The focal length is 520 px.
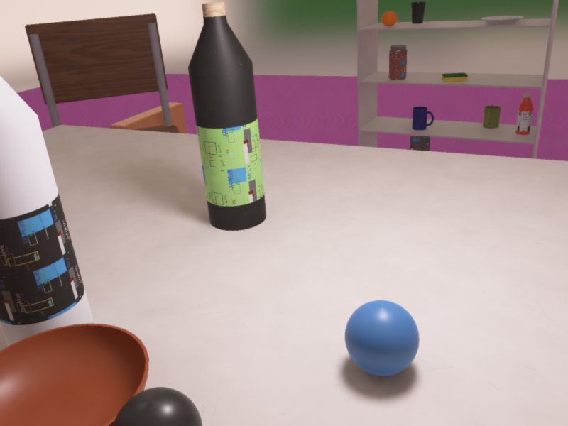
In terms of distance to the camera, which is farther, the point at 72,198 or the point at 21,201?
the point at 72,198

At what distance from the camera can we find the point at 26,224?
47.8cm

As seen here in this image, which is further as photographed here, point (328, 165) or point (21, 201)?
point (328, 165)

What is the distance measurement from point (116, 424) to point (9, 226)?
0.216 meters

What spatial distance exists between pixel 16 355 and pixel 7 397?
0.039 meters

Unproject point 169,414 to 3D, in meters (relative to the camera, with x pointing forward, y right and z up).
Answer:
(0.365, -0.081, -0.143)

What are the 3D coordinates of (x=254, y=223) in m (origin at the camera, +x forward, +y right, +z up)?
(0.769, -0.044, -0.015)

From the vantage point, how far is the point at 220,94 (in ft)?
2.229

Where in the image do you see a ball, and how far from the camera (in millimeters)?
(382,337), 437 millimeters

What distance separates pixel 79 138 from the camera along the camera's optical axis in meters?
1.302

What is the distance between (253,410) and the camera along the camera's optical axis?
1.460 feet

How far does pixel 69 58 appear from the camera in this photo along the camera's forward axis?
1.746 m

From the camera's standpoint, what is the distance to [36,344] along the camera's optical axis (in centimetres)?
49.5

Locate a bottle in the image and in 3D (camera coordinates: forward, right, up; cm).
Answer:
(226,124), at (69.6, -7.7, 11.9)

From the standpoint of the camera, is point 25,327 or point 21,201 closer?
point 21,201

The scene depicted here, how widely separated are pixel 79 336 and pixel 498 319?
0.422m

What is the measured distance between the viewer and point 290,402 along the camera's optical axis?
1.475 feet

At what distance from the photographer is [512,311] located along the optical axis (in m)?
0.544

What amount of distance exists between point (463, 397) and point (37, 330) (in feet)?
1.345
